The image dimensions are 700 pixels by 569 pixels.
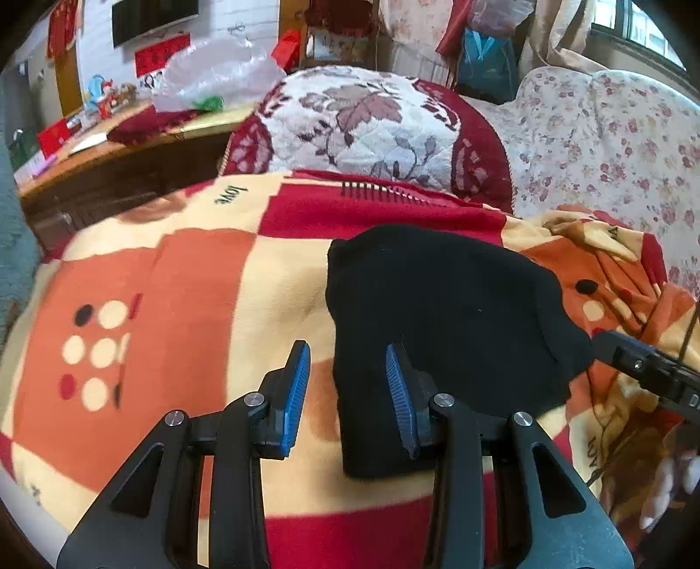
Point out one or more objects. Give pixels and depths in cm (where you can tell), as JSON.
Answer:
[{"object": "flowered sofa cover", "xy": [613, 145]}, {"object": "black pants", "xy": [438, 307]}, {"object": "wooden table", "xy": [110, 162]}, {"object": "floral red-and-white cushion", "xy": [372, 118], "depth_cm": 37.4}]

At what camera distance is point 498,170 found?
40.0cm

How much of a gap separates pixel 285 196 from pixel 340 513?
29.8 centimetres

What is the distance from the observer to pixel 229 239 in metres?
0.235

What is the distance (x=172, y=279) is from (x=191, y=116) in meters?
0.575

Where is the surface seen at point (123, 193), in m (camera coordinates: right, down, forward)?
(-0.664, -0.276, 0.562)

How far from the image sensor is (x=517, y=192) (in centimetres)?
43.1

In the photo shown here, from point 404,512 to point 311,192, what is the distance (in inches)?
12.64

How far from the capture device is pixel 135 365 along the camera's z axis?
0.153 meters

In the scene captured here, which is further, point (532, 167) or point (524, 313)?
point (532, 167)

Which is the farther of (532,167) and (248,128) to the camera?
(532,167)

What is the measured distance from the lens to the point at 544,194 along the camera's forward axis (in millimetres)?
408

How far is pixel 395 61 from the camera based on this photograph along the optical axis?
1.039 meters

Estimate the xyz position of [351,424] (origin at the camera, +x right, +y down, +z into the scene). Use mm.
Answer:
(2, 73, 129)

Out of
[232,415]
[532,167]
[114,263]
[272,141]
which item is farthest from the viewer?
[532,167]

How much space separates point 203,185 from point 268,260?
0.204 metres

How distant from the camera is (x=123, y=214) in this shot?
0.272 m

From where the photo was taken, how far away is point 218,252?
222 mm
